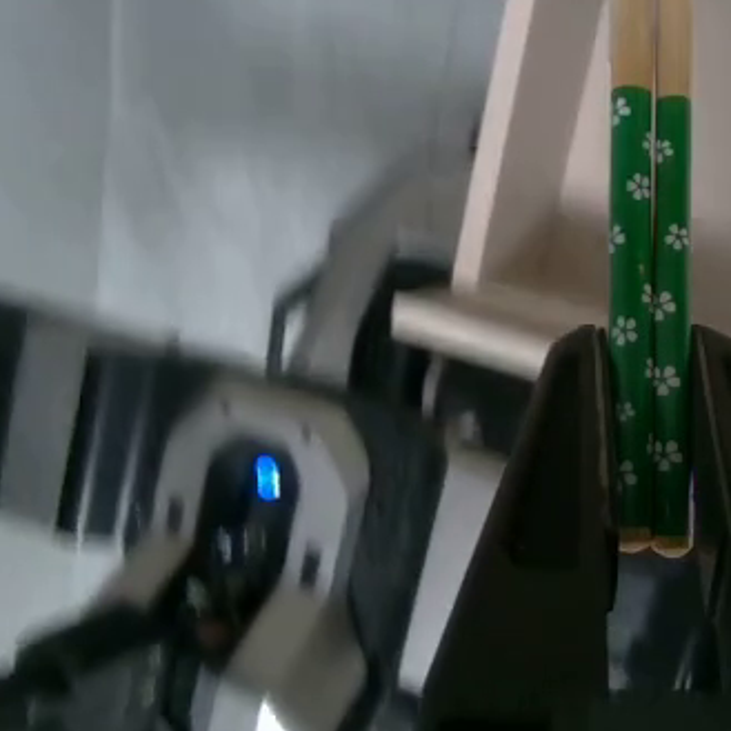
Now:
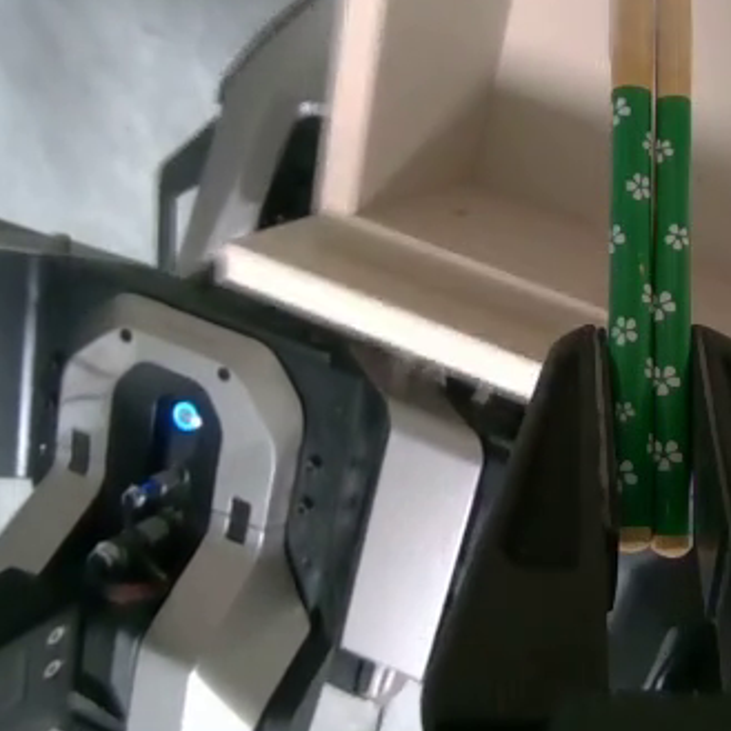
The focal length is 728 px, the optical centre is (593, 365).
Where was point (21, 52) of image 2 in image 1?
[151, 230]
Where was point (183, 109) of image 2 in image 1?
[279, 266]
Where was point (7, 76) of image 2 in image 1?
[137, 249]
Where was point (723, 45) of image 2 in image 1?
[715, 173]
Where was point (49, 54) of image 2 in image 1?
[174, 230]
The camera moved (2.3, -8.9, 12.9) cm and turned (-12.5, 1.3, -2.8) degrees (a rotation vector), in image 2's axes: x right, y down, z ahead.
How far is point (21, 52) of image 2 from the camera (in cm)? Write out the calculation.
In image 1: (151, 230)
Lens distortion: small
With the camera's turn undone = (151, 230) rotated by (12.5, -1.3, 2.8) degrees = (107, 28)
Disparity in x = 107 − 21 = 86 px
Pixels from centre = 107 − 593 = -486 px
Depth = (focal length × move right − pixels from centre × move ahead) / disparity = (728 × 2.3 − (-486) × 12.9) / 86 = (1674.4 − (-6269.4)) / 86 = 7943.8 / 86 = 92.4 cm
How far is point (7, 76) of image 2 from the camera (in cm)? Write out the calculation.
In image 1: (137, 249)
Lens distortion: small
With the camera's turn undone = (137, 249) rotated by (12.5, -1.3, 2.8) degrees = (93, 49)
Disparity in x = 93 − 7 = 86 px
Pixels from centre = 93 − 593 = -500 px
Depth = (focal length × move right − pixels from centre × move ahead) / disparity = (728 × 2.3 − (-500) × 12.9) / 86 = (1674.4 − (-6450)) / 86 = 8124.4 / 86 = 94.5 cm
